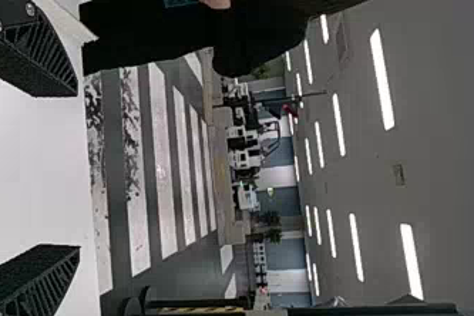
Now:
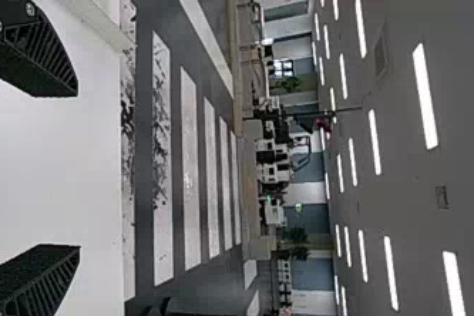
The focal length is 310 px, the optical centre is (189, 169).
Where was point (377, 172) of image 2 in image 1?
[342, 154]
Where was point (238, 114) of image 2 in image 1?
[208, 102]
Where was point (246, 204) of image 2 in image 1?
[220, 191]
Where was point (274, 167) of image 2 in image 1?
[245, 153]
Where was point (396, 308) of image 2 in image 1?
[361, 279]
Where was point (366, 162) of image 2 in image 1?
[332, 144]
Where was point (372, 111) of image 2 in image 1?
[335, 94]
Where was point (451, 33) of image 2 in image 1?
[403, 19]
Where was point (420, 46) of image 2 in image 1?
[377, 31]
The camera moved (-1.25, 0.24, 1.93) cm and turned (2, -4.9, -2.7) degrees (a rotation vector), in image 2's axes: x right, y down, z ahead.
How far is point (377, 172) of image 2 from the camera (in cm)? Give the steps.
Match in image 1: (342, 154)
Lens distortion: small
Corrected for the turn = (342, 154) rotated by (-2, 4.9, 2.7) degrees = (377, 173)
Disparity in y = 173 - 172 = 1 px, too small to triangulate
Depth by eye ~ 584.6 cm
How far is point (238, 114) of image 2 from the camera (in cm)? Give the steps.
Match in image 1: (208, 102)
Lens distortion: small
Corrected for the turn = (208, 102) rotated by (-2, 4.9, 2.7) degrees = (237, 114)
Disparity in x = 237 - 238 = -1 px, too small to triangulate
Depth by eye ~ 672.5 cm
